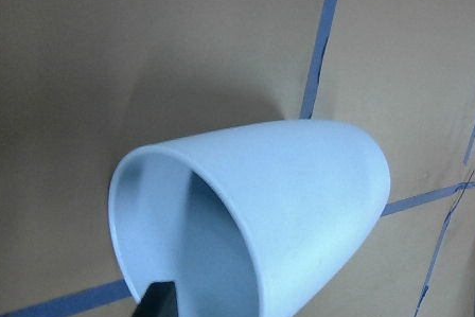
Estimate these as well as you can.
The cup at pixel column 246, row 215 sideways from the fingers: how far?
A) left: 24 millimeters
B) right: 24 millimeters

A

